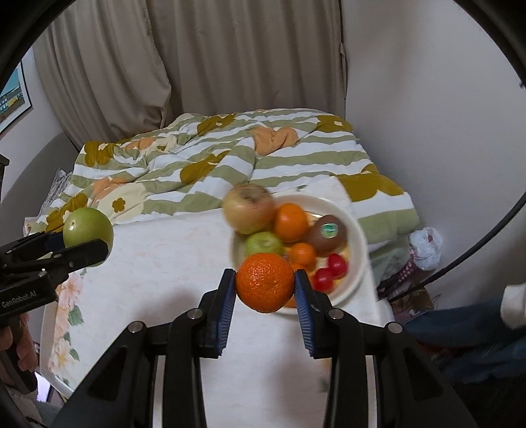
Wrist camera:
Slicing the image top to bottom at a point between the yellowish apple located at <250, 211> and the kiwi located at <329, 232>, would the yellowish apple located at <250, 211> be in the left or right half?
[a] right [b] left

[b]

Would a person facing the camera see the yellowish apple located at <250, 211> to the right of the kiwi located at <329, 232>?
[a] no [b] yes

[b]

